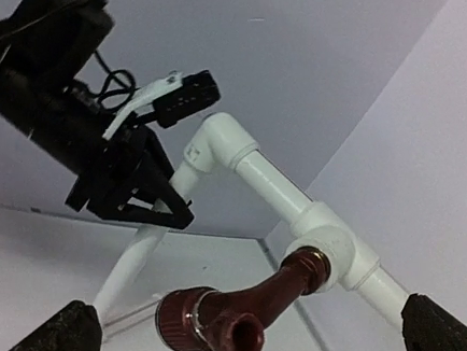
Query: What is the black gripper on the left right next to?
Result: a white pipe
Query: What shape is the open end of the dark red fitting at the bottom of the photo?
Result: round
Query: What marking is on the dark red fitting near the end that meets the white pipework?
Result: It has a shiny gold-coloured band around it.
Query: Nearer to the end effector: the elbow at pixel column 225, row 140 or the tee at pixel column 338, row 251?
Result: Of the two candidates, the tee at pixel column 338, row 251 and the elbow at pixel column 225, row 140, the one nearest the TCP is the tee.
